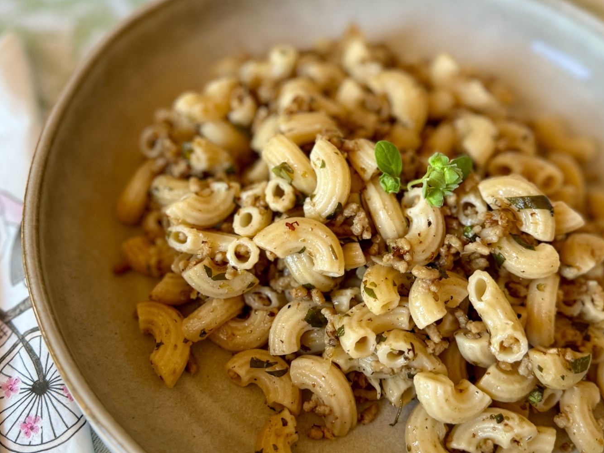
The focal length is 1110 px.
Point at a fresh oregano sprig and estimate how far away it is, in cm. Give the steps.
Pixel: (442, 176)
Edge pixels: (421, 194), (467, 155)
Span in pixels = sqrt((467 - 421)^2 + (194 - 155)^2) = 60 px
Real span ≈ 1.7 cm
Distance from the camera = focal length * real span / span in pixels = 1110 * 1.7 / 60 = 31.4 cm
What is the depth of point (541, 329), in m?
0.326
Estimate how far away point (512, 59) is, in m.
0.415
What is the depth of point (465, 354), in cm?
32.6
